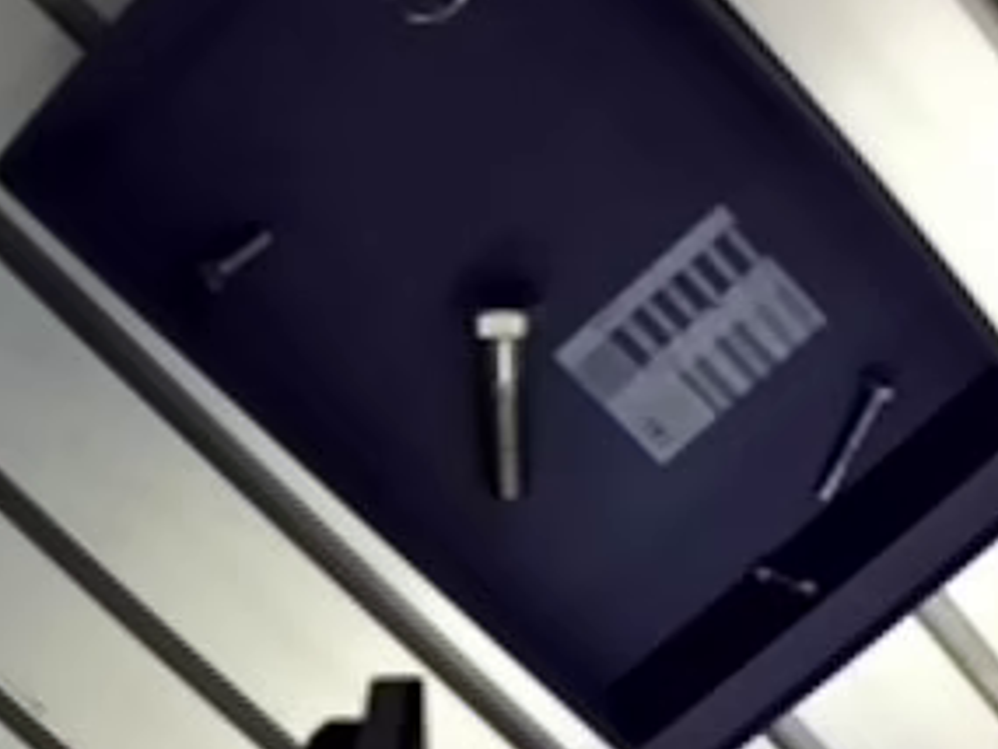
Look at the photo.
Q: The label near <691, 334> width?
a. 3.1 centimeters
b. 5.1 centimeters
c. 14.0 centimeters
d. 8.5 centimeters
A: b
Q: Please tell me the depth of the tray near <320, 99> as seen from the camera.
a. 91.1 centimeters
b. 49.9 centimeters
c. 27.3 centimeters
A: c
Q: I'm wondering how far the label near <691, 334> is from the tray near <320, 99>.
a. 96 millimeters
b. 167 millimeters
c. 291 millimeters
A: a
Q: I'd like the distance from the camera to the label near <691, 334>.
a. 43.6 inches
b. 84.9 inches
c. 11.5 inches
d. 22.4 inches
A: c
